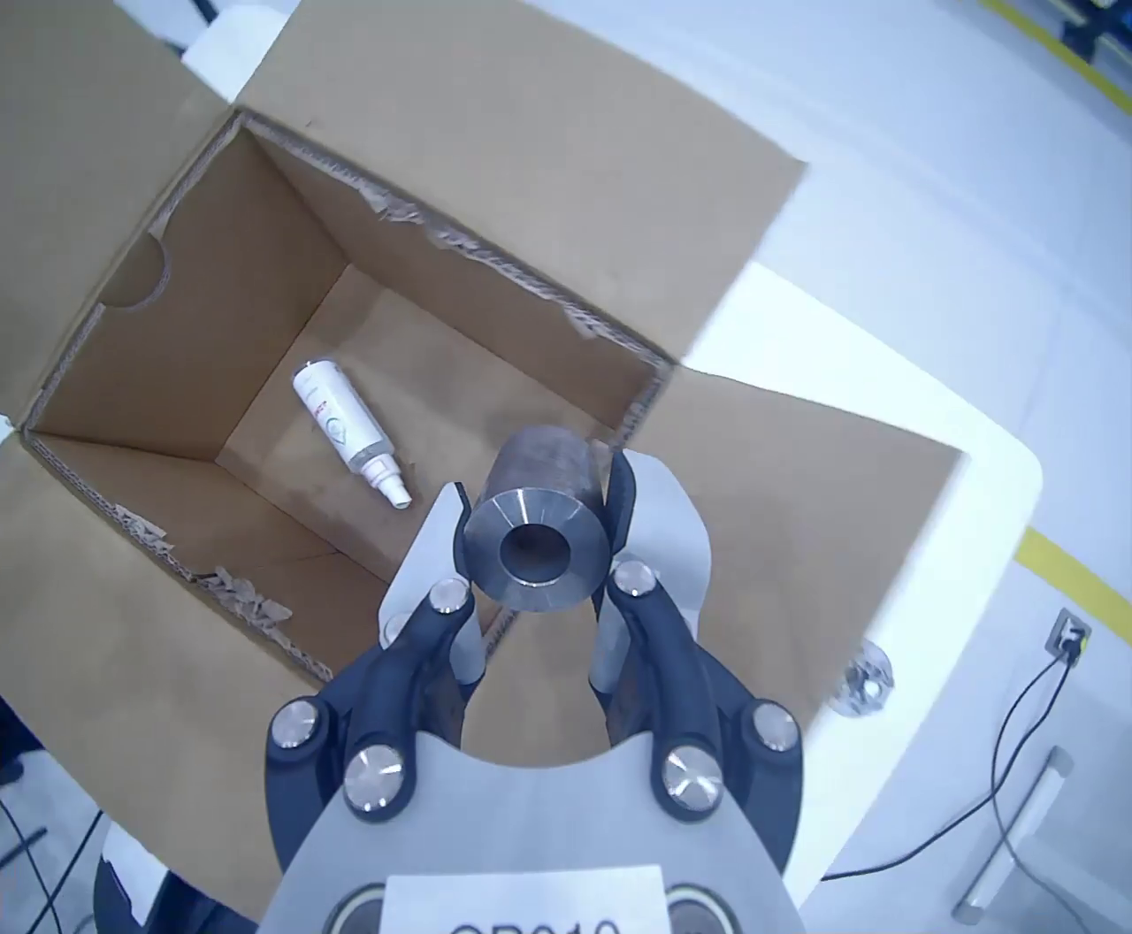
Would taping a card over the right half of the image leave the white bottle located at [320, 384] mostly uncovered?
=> Yes
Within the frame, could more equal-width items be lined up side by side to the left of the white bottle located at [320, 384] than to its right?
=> No
